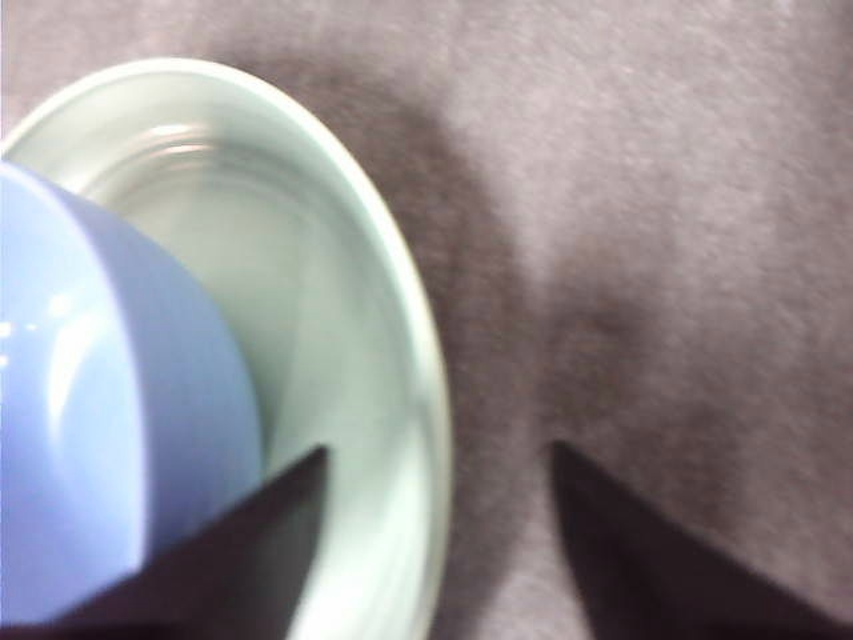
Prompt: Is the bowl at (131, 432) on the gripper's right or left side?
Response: left

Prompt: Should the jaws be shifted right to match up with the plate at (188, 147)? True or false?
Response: false

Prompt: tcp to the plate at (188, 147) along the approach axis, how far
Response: approx. 0.071 m

